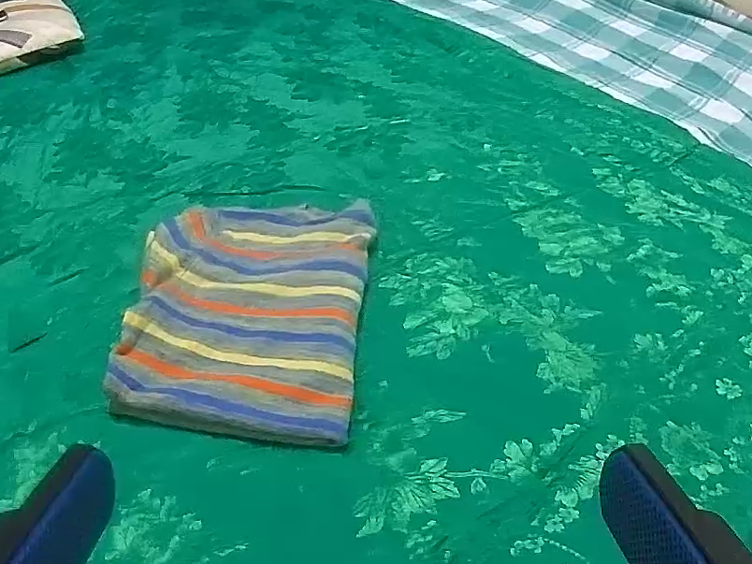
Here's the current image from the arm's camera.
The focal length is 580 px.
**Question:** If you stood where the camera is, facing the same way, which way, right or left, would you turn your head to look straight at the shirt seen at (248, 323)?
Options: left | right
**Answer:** left

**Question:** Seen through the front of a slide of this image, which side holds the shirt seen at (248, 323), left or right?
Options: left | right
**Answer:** left

